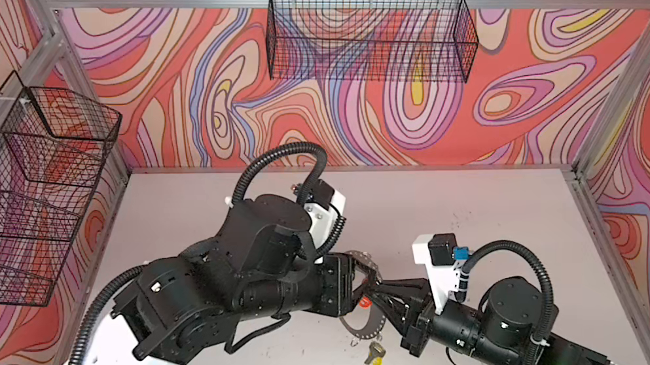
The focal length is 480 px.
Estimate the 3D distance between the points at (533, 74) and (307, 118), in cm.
52.8
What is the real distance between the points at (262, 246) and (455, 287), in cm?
27.0
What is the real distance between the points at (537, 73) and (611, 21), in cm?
16.7
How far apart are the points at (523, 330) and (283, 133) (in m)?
0.848
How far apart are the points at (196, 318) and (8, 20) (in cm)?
78.0
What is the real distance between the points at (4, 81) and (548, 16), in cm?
101.6
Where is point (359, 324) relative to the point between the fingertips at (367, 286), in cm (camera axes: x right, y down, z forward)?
-1.0, 5.7, 2.5
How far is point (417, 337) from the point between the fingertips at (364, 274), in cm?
9.9
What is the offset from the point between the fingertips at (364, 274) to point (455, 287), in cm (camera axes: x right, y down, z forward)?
10.8, 1.3, -2.5
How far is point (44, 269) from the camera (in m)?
0.743
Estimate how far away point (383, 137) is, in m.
1.225
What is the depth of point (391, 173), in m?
1.287
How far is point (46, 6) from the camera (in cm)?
91.4
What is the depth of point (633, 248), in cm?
107.8
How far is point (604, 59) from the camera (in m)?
1.062
